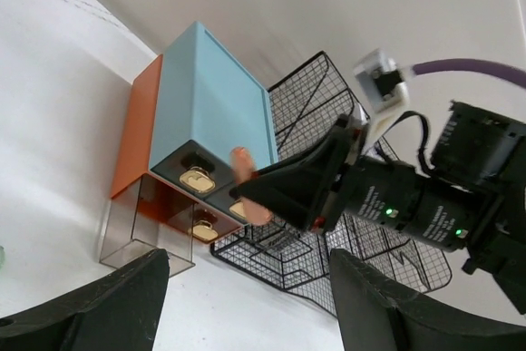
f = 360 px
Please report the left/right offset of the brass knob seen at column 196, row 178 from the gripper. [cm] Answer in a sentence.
Taken left-right from the claw, the brass knob seen at column 196, row 178 is located 6.3 cm to the left.
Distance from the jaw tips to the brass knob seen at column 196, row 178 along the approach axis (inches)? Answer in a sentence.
The remaining forward travel before the fingers are even with the brass knob seen at column 196, row 178 is 7.6 in.
